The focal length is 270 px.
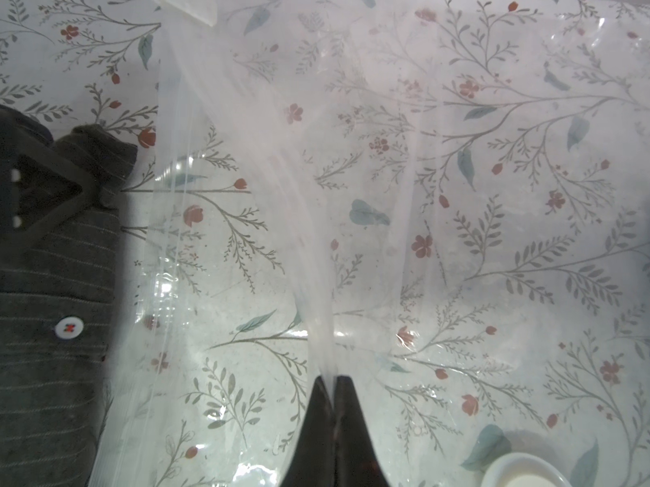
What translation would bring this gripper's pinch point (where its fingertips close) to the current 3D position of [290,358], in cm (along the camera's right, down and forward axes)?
(-2.7, 2.4, 9.1)

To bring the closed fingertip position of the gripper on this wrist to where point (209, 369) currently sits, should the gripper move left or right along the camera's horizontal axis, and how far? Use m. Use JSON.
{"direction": "left", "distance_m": 0.081}

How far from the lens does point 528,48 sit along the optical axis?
0.23 meters

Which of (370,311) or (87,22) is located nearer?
(370,311)

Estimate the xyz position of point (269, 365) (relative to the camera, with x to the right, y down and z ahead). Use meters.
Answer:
(-0.037, 0.077, 0.187)

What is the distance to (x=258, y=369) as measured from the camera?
186 mm

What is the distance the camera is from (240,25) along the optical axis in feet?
0.80

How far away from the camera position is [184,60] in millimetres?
238

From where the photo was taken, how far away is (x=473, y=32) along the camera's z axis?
0.771ft

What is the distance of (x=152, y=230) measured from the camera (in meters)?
0.21

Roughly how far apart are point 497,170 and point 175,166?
253mm

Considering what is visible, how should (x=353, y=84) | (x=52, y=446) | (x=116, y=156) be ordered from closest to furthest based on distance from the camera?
(x=52, y=446)
(x=116, y=156)
(x=353, y=84)

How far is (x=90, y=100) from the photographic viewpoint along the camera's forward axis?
23.2 cm

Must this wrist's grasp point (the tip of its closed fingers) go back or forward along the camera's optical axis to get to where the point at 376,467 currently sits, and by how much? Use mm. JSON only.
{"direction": "back", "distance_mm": 34}

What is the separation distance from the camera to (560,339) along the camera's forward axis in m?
0.18

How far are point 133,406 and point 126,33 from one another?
286mm

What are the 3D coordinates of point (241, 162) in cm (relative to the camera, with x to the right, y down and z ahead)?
(-6.6, -6.0, 21.7)

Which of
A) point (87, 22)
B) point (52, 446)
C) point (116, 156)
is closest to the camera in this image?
point (52, 446)

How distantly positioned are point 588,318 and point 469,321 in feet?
0.27

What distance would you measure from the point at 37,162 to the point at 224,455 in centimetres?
19.1

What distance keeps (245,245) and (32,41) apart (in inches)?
10.42

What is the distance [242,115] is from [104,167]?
0.10 meters

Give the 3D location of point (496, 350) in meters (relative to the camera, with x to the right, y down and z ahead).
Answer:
(0.117, 0.068, 0.183)

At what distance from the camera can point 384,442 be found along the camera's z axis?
6.90 inches

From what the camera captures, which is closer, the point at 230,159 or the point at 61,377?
the point at 61,377

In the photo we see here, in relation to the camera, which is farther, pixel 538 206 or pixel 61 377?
pixel 538 206

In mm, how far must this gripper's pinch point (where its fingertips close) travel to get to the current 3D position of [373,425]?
105
